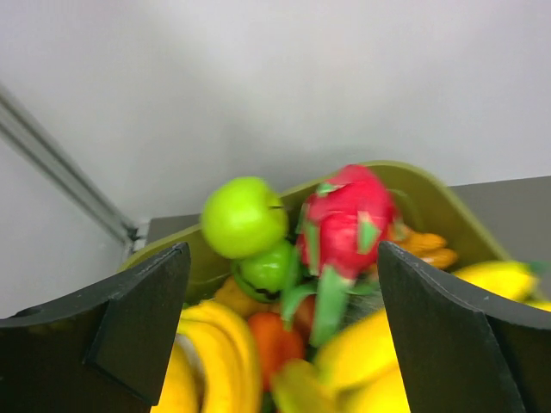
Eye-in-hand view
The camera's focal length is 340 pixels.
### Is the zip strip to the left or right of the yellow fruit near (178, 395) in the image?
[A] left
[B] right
A

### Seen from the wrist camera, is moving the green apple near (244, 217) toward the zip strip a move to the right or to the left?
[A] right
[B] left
B

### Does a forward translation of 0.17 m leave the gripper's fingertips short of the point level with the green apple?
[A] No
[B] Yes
A

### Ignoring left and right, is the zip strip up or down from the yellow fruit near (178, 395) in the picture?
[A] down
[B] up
B

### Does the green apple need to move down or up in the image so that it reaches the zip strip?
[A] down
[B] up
B

